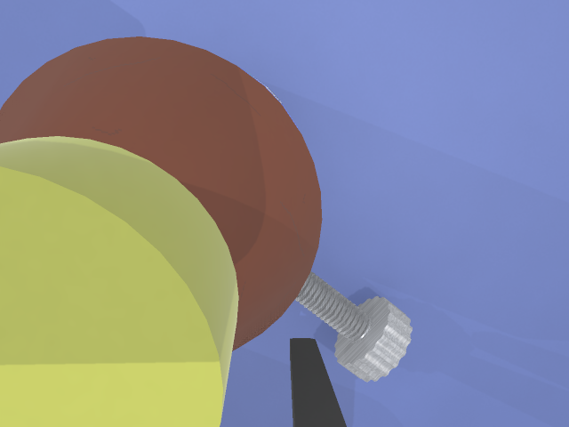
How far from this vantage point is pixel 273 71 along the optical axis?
143 millimetres

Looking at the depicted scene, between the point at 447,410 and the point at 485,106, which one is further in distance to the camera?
the point at 447,410

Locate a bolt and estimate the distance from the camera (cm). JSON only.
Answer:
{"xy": [364, 331], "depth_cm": 14.9}

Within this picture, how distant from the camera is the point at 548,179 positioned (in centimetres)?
15.6

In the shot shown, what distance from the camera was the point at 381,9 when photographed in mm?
139

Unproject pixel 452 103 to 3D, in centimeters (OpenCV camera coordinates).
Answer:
(5.8, -3.8, 14.8)

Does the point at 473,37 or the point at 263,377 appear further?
the point at 263,377

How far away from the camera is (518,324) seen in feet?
0.566

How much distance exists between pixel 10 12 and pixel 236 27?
2.85 inches

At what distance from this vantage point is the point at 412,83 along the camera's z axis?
0.478ft

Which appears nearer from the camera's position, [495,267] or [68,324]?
[68,324]

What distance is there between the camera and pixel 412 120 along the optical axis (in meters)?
0.149

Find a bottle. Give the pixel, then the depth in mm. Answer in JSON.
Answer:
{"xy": [139, 242], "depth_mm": 25}

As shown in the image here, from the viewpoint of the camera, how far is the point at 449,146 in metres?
0.152

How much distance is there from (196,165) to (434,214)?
5.23 inches

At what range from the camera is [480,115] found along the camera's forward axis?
14.9cm

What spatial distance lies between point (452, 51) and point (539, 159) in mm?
51

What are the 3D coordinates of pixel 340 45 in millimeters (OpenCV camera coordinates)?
(18, -56, 142)

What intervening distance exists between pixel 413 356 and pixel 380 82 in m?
0.110
